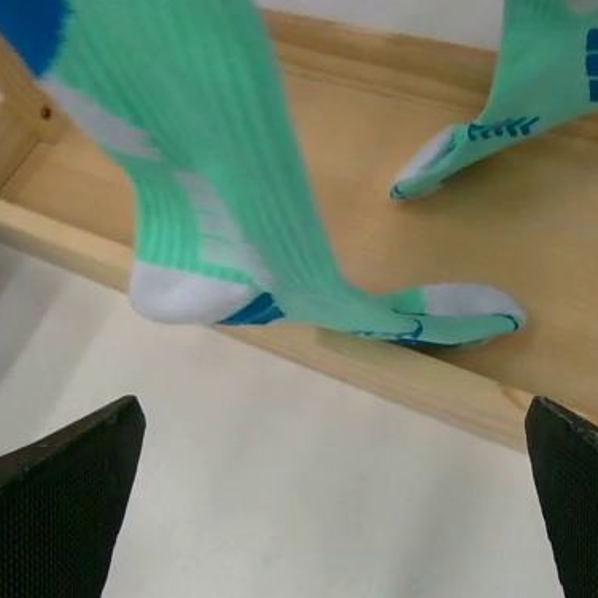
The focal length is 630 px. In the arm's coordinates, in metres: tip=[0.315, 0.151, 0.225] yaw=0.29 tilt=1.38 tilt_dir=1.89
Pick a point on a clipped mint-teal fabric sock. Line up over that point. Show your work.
Clipped mint-teal fabric sock: pixel (551, 73)
Spot straight below the gripper: (407, 551)
Gap right in the picture ≈ 0.093 m
Gap up in the picture ≈ 0.205 m
Picture right, in the arm's axes = (cos(yaw), sin(yaw)) = (cos(0.29), sin(0.29)) = (0.958, 0.286)
Picture up, in the arm's axes = (-sin(yaw), cos(yaw)) = (-0.286, 0.958)
Move = gap right · picture right + gap up · picture up = 0.093 · (0.958, 0.286) + 0.205 · (-0.286, 0.958) = (0.030, 0.223) m
Goal = tip + move = (0.315, 0.151) + (0.030, 0.223) = (0.345, 0.374) m
Length of the move = √(0.030² + 0.223²) = 0.225 m
Lined up to begin with (within 0.02 m)? 0.225 ≥ 0.02, so no
